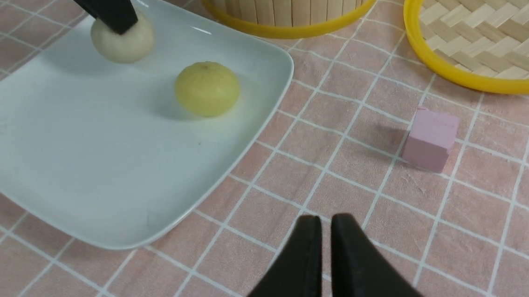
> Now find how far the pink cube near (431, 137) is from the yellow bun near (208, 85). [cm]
18.7 cm
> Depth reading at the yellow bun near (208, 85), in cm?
35.5 cm
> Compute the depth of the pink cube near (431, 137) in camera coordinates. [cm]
33.1 cm
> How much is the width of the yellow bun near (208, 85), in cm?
5.2 cm
